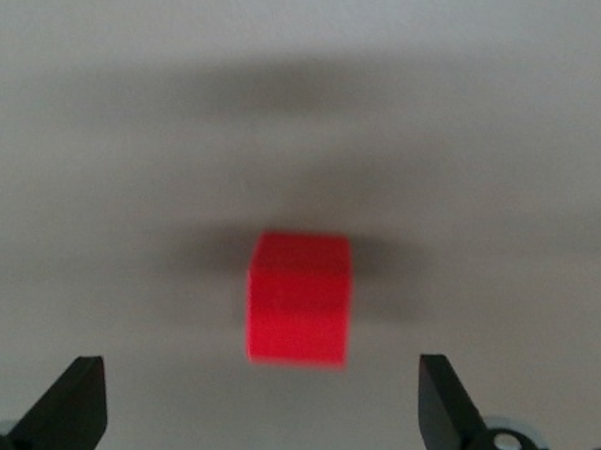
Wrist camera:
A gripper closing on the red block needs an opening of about 4.8 centimeters.
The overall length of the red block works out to 6.9 centimeters.
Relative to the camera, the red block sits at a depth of 25.1 centimeters.
